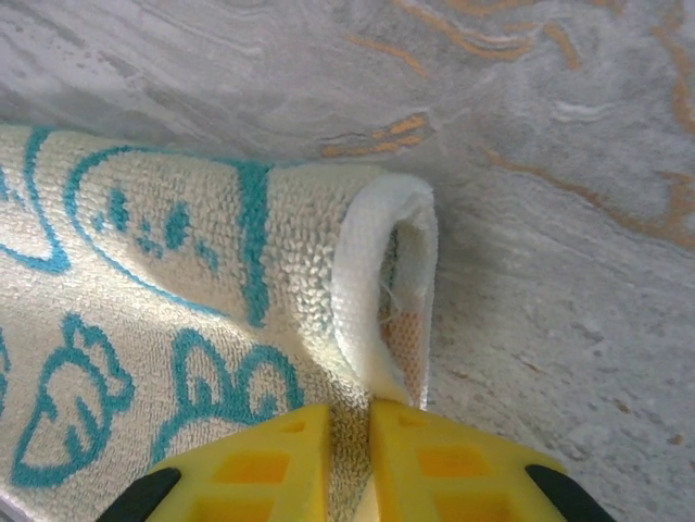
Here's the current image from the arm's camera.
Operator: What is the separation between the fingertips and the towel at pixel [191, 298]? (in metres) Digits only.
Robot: 0.047
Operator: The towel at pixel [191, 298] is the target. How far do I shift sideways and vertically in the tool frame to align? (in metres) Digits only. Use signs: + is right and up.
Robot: (-0.038, 0.022)
